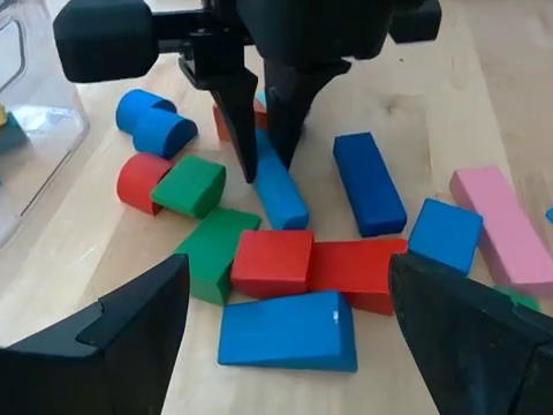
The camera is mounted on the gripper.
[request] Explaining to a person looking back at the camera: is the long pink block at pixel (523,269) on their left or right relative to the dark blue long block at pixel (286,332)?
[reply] left
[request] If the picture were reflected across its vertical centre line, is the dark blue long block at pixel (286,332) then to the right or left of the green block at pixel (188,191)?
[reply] left
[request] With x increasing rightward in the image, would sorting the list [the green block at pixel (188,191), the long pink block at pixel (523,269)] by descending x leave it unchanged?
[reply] no
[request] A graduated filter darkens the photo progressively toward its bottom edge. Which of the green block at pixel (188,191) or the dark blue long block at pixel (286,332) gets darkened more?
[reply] the dark blue long block
